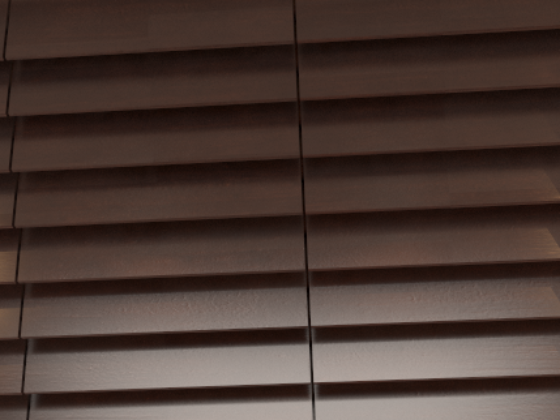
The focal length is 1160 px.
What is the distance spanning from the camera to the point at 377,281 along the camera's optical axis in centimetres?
392

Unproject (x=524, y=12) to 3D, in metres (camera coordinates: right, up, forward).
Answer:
(0.80, 0.65, 3.81)

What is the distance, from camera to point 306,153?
383cm

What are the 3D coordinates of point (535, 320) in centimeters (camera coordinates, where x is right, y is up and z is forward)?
(86, -37, 393)

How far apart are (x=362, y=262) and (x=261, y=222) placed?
14.6 inches

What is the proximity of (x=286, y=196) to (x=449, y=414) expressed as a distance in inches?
35.7

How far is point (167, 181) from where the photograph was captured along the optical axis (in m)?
3.92

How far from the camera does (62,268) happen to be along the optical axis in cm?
390

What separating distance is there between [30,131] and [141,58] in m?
0.46

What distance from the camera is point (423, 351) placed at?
390 centimetres

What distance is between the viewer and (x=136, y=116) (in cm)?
394

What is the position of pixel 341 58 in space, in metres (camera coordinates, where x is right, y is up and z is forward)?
(0.20, 0.51, 3.89)

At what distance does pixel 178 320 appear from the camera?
153 inches

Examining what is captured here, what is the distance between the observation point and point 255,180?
391 cm

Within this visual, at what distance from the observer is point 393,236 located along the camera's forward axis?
12.8 ft

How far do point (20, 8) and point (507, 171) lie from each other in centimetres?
174

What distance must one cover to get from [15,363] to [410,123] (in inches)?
62.0

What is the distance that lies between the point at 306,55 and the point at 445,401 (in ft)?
4.11
